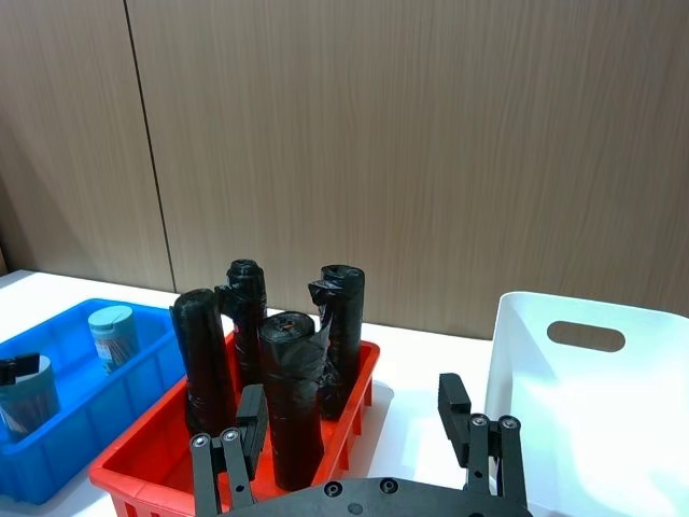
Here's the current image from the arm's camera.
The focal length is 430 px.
> Looking at this photo, what's the depth of the surface at (184, 336)?
0.369 m
> Depth to the surface at (25, 236), please.
0.833 m
> Where along the depth axis is the surface at (148, 420), counting from the camera?
0.366 m
> Checking: how far is the surface at (256, 57) from my camera right now?
0.573 m
> Where along the depth axis is the surface at (390, 92), counting from the camera?
0.534 m
> Compute the depth of the surface at (352, 168) in camera coordinates.
0.585 m
